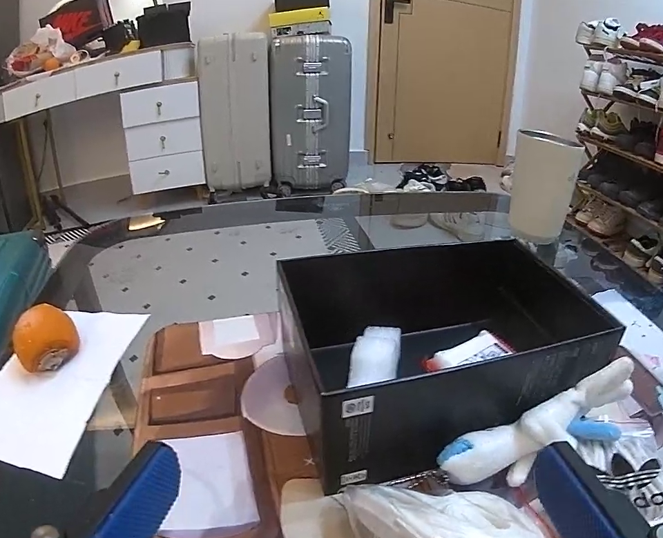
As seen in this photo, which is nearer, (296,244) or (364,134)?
(296,244)

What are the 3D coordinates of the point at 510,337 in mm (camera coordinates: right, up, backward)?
(133, -49, -291)

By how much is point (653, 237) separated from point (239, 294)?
171.3 cm

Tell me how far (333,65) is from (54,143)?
60.04 inches

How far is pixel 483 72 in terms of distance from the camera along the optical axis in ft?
7.415

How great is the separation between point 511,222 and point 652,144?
1.304 metres

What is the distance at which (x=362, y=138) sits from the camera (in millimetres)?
2358

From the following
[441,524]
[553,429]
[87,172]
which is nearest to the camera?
[441,524]

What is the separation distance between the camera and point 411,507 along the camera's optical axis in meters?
0.148

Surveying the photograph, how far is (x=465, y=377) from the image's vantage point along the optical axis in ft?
0.565

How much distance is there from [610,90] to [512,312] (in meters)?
1.566

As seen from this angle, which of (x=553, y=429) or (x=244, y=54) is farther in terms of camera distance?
(x=244, y=54)

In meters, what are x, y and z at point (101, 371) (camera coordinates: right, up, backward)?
(-0.169, -0.070, -0.271)

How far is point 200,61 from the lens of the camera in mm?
1558

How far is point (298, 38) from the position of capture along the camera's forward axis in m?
1.593

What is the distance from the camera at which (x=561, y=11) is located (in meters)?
1.793

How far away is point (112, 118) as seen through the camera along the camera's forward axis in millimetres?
1921

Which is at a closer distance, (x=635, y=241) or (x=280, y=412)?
(x=280, y=412)

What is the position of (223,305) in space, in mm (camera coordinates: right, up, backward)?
(-92, -29, -351)

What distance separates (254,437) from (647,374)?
0.298 m

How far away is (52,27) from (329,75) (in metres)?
1.326

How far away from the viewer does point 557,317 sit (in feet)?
0.809

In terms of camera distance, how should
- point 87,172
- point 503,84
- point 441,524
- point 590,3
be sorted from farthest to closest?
1. point 503,84
2. point 87,172
3. point 590,3
4. point 441,524
